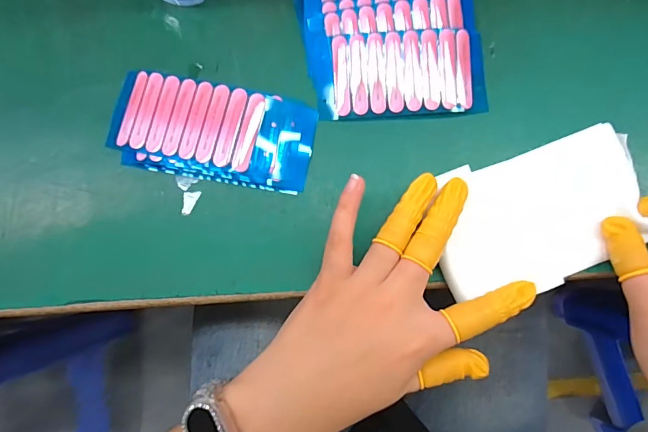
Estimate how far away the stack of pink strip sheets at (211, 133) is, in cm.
27.5
